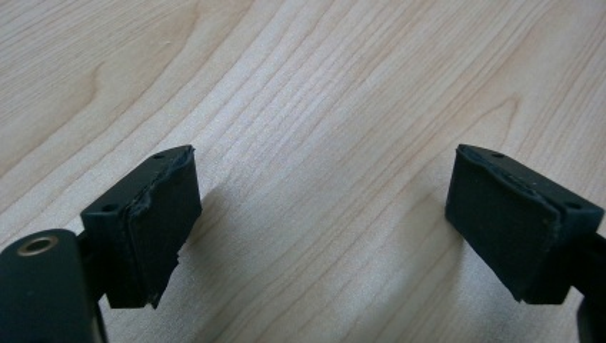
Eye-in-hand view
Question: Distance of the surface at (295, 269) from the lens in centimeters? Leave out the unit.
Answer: 9.5

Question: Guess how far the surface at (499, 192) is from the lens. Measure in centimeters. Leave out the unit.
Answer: 7.2

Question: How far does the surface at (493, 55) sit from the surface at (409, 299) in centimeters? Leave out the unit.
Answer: 10.6

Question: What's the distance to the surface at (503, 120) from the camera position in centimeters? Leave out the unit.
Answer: 11.7

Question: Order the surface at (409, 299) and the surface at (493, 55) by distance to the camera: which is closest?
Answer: surface at (409, 299)

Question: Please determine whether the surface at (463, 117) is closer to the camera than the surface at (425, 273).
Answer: no

